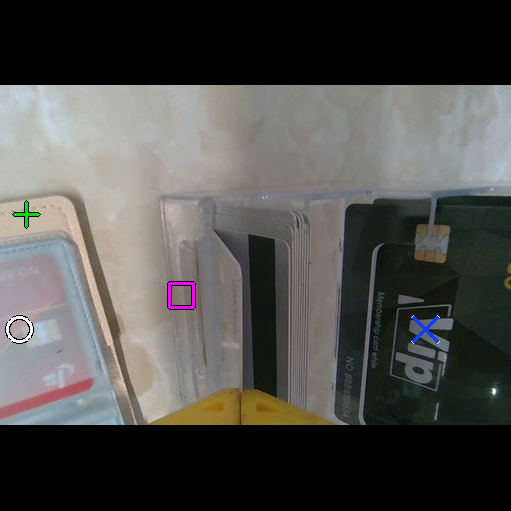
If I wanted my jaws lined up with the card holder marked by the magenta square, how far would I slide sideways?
left: 2.5 cm

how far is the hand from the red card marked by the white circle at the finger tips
about 8.2 cm

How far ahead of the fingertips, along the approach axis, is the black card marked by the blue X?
about 1.7 cm

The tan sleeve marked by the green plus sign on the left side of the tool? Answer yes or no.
yes

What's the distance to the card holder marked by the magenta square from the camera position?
about 14.3 cm

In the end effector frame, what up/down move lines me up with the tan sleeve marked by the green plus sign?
up: 4.4 cm

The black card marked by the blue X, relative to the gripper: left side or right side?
right

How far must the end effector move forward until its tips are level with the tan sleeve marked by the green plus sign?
about 4.1 cm

